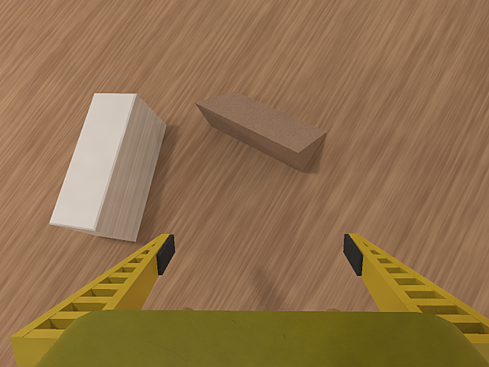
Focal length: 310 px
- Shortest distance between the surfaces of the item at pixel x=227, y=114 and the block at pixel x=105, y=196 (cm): 4.5 cm
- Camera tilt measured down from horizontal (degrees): 67°
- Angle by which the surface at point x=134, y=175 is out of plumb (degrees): 0°
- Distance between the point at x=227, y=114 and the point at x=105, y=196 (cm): 10.9 cm
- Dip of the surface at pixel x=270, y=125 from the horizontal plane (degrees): 44°
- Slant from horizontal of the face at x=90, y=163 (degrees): 0°
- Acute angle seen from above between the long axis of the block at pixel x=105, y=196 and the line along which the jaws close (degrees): 81°
